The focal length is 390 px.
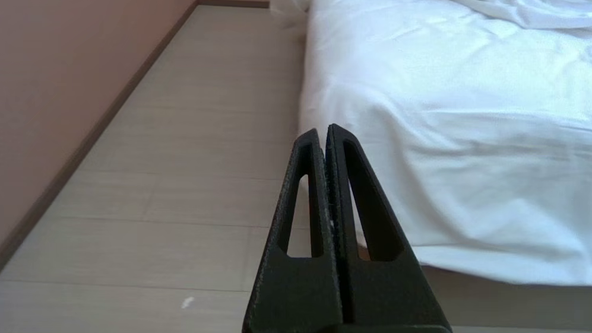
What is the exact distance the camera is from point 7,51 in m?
0.86

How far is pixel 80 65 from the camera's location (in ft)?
3.83

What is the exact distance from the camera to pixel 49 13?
3.294 ft

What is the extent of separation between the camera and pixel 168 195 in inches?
42.94

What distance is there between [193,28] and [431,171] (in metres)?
1.95

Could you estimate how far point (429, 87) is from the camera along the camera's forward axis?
495 mm

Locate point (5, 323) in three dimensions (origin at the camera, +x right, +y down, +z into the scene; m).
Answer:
(-0.596, 0.322, 0.783)

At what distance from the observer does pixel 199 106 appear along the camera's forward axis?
4.875ft

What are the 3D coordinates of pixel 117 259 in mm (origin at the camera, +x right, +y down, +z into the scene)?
(-425, 222, 915)

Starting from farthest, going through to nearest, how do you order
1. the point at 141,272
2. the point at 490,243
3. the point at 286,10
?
the point at 286,10
the point at 141,272
the point at 490,243

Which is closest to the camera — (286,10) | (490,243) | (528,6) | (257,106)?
(490,243)

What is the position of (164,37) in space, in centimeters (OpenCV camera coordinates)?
(-65.9, -64.6, 190.6)

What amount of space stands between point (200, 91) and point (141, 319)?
1.00 metres

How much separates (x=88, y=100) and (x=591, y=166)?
1286mm

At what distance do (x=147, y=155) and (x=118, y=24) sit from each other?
1.783 ft

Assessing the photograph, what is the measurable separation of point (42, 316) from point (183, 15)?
1821 millimetres

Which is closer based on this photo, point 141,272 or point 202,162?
point 141,272

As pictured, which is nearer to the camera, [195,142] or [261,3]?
[195,142]

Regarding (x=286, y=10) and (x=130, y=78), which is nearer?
(x=286, y=10)

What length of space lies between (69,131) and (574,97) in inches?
47.37

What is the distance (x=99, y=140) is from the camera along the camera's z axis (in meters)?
1.27

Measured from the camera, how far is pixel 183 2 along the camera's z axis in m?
2.17

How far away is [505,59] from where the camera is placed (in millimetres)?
535
